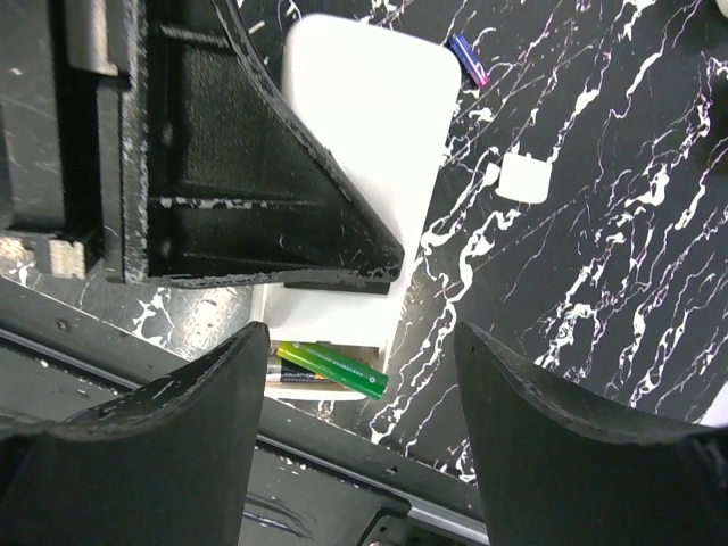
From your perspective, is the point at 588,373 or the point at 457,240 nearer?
the point at 457,240

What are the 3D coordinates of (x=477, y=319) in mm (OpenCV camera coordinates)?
(99, 37, 405)

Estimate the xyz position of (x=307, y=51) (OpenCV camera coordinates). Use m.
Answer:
(-0.017, -0.062, 0.122)

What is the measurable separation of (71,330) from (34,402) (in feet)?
0.184

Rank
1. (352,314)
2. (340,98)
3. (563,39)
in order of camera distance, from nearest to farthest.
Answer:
(340,98), (352,314), (563,39)

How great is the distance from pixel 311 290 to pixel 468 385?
2.37 inches

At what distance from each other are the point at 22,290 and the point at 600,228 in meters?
0.474

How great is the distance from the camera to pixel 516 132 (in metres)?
0.374

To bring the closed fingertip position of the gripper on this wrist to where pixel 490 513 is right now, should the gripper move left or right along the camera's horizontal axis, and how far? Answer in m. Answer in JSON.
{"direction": "right", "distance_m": 0.031}

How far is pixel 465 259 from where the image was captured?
387 millimetres

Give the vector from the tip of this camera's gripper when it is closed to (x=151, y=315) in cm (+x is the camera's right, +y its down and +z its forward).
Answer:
(-15.5, 0.8, 17.2)

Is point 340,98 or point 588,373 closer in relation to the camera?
point 340,98

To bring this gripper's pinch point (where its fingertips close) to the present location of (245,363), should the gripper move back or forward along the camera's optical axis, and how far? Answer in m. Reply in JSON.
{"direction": "back", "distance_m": 0.030}

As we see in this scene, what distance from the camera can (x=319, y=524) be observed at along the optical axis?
0.402 metres

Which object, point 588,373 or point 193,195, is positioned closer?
point 193,195

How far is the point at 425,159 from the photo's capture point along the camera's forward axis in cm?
14.3

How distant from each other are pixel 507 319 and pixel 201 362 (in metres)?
0.352

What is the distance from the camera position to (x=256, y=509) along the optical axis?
1.246 feet

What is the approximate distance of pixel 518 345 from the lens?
42.5 centimetres

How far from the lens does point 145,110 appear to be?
0.323 feet

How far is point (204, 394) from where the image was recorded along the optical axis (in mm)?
89

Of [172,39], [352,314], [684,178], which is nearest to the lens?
[172,39]

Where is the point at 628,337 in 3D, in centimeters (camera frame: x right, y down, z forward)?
(27.5, 6.3, 46.7)

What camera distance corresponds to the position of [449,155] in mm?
361

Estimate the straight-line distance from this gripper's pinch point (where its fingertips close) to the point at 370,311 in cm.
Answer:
1.5

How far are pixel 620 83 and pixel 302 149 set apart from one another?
388 millimetres

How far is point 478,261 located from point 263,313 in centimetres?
27.4
